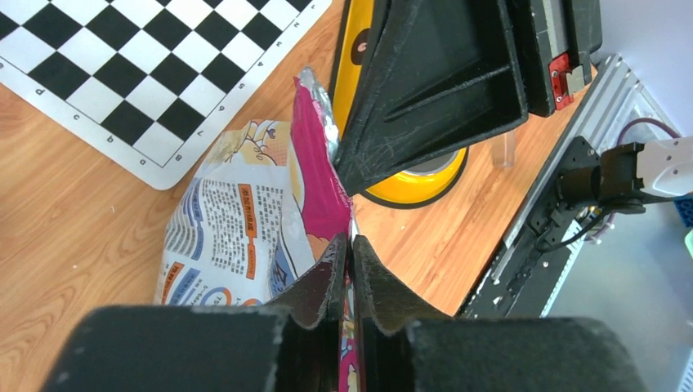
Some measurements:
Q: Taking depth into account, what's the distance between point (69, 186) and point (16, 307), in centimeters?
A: 12.0
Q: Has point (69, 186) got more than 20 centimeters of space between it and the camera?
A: yes
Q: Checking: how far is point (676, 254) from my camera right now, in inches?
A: 26.4
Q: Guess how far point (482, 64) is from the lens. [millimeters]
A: 136
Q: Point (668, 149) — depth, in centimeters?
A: 41.5
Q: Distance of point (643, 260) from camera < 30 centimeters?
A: no
